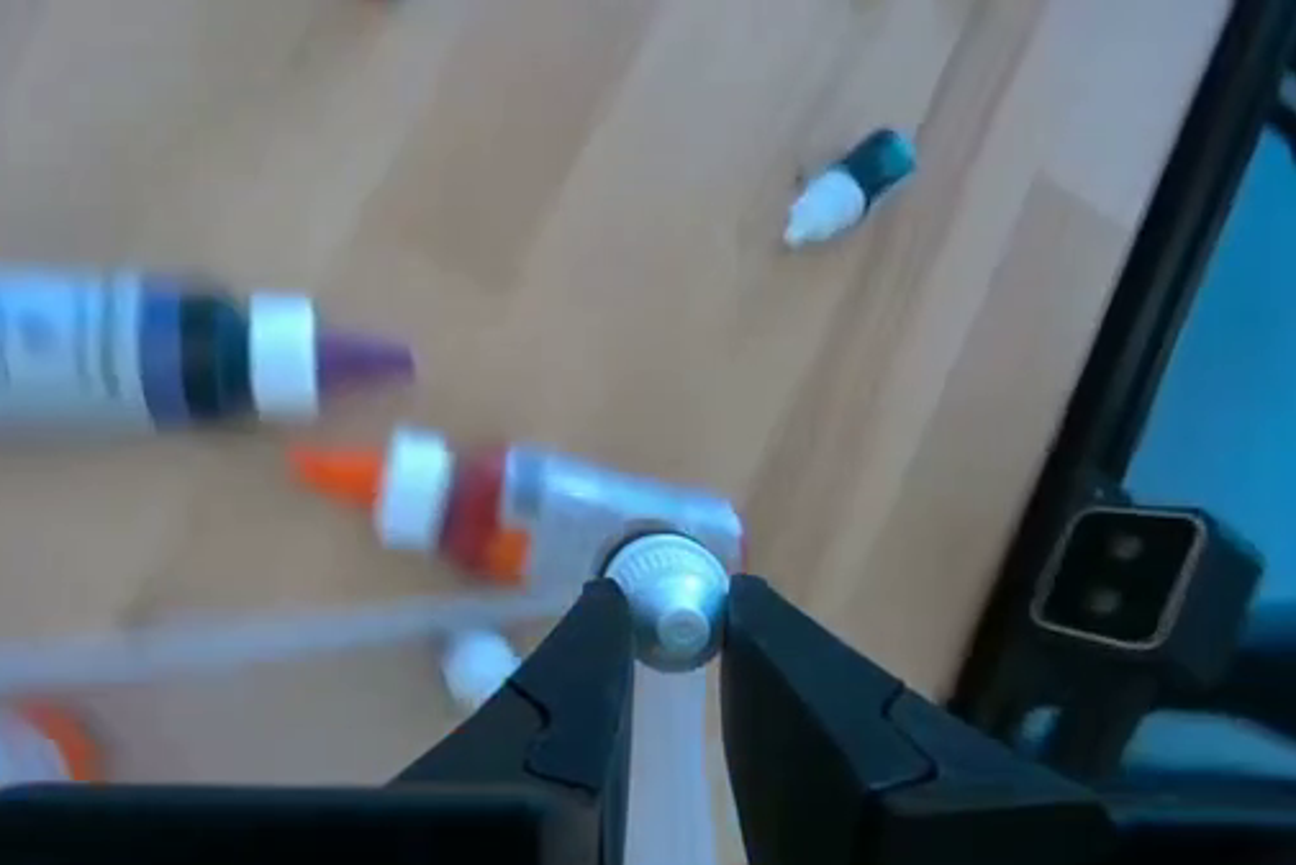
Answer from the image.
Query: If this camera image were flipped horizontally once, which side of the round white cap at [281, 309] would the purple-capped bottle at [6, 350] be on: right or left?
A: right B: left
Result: A
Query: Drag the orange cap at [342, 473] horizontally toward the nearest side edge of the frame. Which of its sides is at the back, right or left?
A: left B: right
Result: B
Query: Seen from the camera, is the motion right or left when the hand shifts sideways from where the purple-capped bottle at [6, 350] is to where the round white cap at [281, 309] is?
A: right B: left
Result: A
